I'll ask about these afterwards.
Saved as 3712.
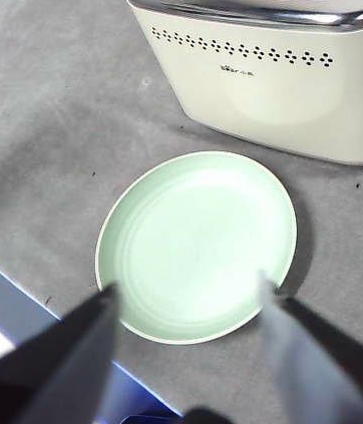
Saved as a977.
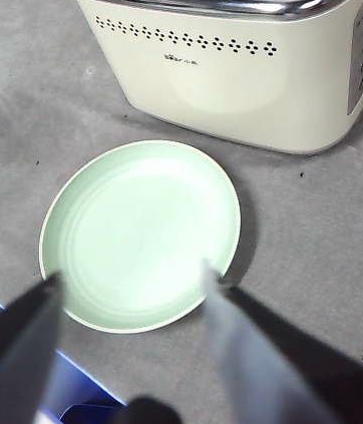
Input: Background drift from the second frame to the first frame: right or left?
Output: Right
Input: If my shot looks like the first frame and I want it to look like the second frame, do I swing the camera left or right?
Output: Right
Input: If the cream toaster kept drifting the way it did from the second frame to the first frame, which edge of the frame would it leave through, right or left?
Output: Right
